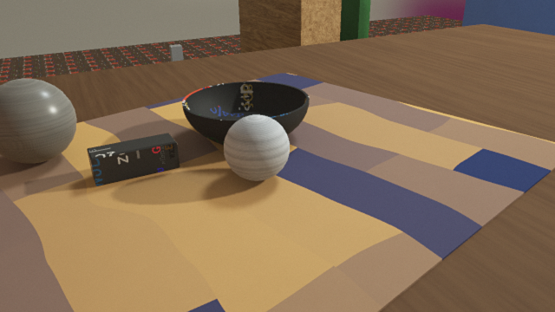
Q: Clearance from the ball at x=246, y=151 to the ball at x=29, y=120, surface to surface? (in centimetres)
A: 10.8
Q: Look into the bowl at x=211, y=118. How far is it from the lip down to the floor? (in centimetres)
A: 2.2
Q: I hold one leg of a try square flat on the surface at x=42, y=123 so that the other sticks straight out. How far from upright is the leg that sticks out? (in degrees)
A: 78
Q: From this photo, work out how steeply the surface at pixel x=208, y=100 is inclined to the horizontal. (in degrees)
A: 68
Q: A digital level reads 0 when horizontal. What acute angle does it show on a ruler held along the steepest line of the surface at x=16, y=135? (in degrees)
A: 89
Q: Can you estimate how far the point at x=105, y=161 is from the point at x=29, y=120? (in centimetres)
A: 5.5
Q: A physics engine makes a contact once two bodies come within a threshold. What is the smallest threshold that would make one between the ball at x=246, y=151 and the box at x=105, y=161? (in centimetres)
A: 3.4
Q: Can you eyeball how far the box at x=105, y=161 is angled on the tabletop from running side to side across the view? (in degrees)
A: 28
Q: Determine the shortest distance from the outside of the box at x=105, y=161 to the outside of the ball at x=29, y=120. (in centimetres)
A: 2.5
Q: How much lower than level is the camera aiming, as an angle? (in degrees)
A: 25
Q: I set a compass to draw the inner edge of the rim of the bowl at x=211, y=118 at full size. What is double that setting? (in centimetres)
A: 9.0
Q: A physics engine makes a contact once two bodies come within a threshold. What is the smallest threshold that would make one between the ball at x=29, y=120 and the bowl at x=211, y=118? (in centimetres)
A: 7.2
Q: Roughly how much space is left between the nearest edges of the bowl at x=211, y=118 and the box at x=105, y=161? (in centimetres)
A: 1.8
